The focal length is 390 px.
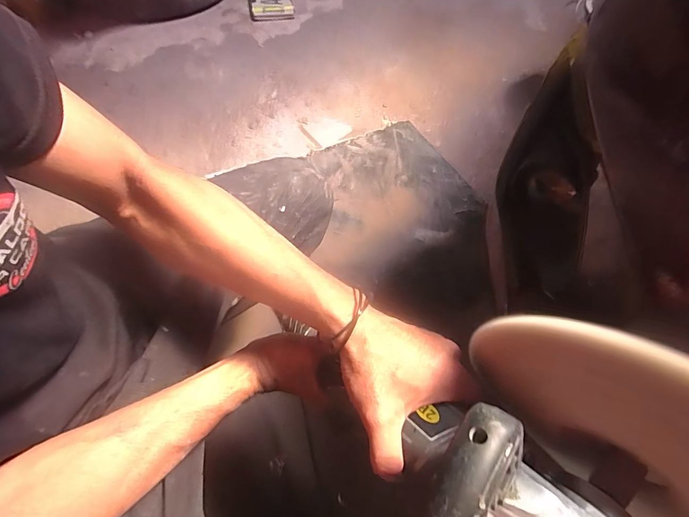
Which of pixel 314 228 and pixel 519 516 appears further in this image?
pixel 314 228

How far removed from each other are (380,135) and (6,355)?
91.0cm

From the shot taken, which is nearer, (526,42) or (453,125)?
(453,125)

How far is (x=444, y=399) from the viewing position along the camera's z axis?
0.991ft

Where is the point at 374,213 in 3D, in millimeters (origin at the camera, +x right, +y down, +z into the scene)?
(71, -104, 901)

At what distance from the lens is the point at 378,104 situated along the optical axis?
1.086 meters

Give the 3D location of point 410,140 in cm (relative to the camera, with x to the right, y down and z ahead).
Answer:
(17.5, -31.3, 102.1)

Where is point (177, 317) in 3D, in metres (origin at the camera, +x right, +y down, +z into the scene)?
(-0.174, 0.062, 0.411)

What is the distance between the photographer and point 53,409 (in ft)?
1.048

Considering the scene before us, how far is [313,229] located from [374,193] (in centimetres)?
41.2

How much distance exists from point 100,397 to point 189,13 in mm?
1216

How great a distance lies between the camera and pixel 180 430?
1.100ft

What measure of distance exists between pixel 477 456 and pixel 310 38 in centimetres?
127.3

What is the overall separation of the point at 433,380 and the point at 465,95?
3.482 ft

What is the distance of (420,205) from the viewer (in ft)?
3.041

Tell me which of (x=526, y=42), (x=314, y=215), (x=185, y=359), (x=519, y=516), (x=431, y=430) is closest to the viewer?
(x=519, y=516)

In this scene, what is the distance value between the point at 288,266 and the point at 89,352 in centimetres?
19.6

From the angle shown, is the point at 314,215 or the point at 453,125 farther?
the point at 453,125

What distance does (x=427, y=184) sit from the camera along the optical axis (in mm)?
960

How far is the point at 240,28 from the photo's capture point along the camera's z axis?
3.888 feet

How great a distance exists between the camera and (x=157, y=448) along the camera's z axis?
320 mm

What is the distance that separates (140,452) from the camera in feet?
1.020

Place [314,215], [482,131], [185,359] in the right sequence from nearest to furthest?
1. [185,359]
2. [314,215]
3. [482,131]
